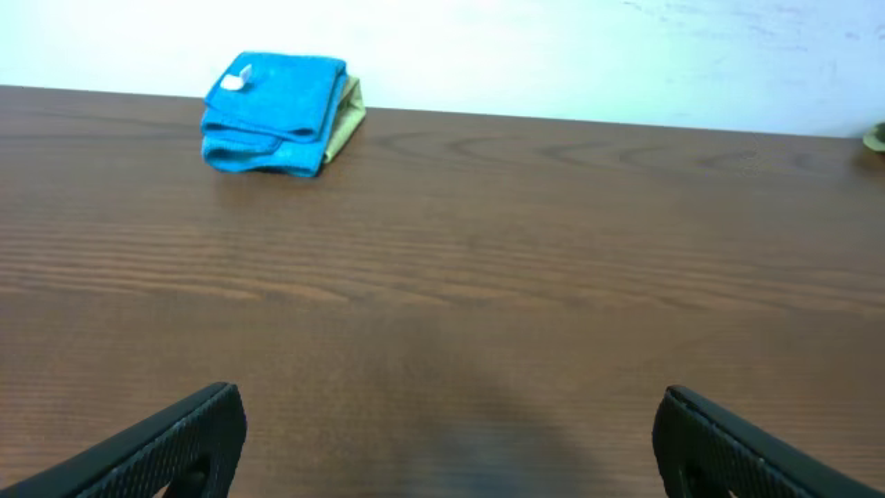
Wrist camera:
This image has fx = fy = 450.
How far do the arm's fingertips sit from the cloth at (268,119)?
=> approx. 41 cm
